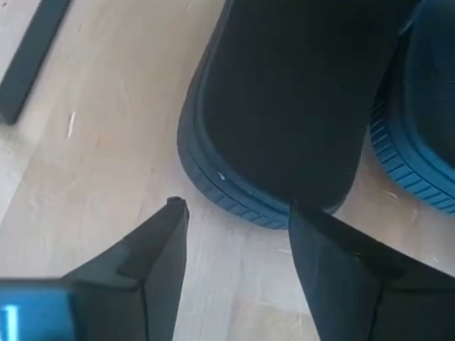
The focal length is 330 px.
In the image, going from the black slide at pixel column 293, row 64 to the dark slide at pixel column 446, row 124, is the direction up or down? down
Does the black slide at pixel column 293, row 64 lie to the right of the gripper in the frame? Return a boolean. true
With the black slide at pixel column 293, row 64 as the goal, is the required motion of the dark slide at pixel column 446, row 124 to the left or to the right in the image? left
